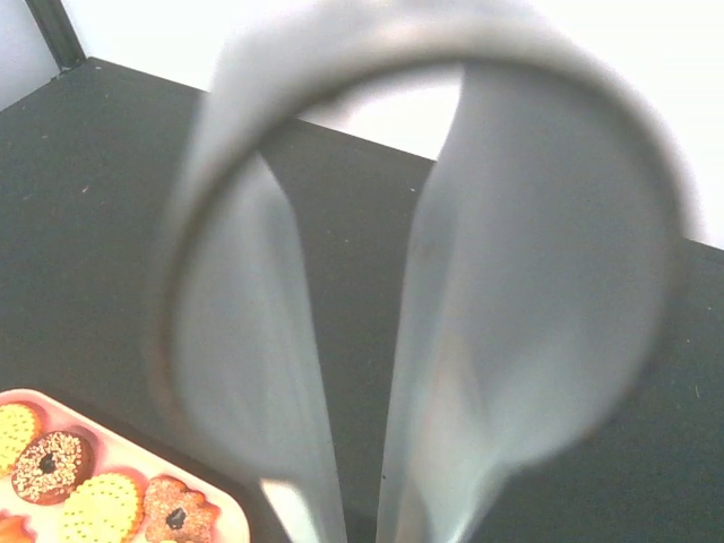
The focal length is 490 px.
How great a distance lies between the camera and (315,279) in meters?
0.416

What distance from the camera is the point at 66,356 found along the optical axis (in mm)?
366

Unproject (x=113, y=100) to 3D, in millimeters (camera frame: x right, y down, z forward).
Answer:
(-300, -207, 587)

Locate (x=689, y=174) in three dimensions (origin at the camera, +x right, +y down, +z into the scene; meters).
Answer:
(0.292, -0.086, 0.434)

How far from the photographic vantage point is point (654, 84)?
0.394 meters

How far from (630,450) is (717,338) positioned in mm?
133

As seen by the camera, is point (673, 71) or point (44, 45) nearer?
point (673, 71)

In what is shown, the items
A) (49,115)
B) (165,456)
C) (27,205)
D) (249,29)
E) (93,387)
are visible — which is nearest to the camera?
(165,456)

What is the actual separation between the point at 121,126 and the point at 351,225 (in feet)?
1.007

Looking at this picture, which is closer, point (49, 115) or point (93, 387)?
point (93, 387)

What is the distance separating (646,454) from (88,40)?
78.9 centimetres

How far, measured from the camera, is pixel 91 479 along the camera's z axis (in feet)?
0.979

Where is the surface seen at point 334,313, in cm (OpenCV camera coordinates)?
(-2.2, 3.4, 39.4)

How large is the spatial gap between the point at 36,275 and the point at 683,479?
516 mm

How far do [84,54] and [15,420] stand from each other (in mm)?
567

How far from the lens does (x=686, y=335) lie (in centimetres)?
38.6

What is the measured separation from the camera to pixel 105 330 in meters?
0.381

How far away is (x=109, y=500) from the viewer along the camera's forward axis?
0.291m

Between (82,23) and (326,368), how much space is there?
0.601 meters

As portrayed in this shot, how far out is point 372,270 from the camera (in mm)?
423

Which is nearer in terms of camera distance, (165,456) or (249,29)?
(165,456)

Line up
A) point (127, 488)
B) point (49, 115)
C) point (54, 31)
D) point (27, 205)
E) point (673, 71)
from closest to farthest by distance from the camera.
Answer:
point (127, 488)
point (673, 71)
point (27, 205)
point (49, 115)
point (54, 31)

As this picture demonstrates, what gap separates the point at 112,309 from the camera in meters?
0.395
